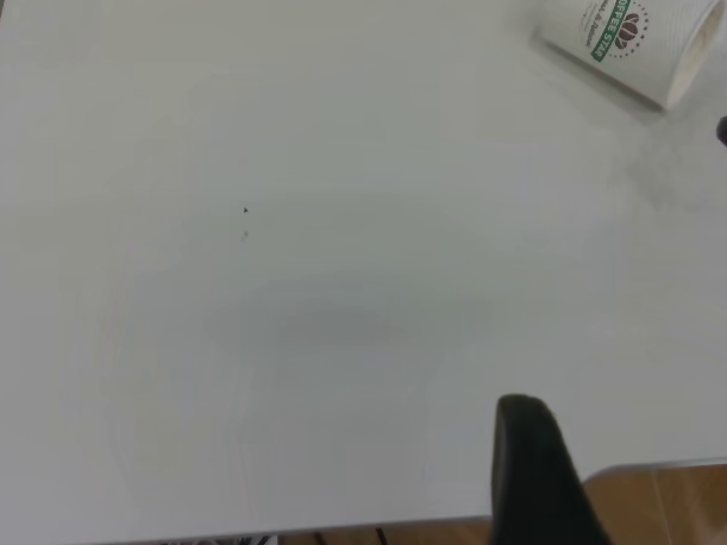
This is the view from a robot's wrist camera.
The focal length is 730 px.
The estimated depth of the surface at (230, 301) from the camera is 530 mm.
The estimated depth of the surface at (168, 338) from the camera is 519 mm.
The estimated depth of the surface at (655, 432) from the camera is 477 mm.
The estimated depth of the surface at (712, 379) from the camera is 492 mm.
The estimated depth of the surface at (306, 424) from the camera is 488 mm.
The estimated depth of the surface at (522, 374) from the camera is 498 mm.
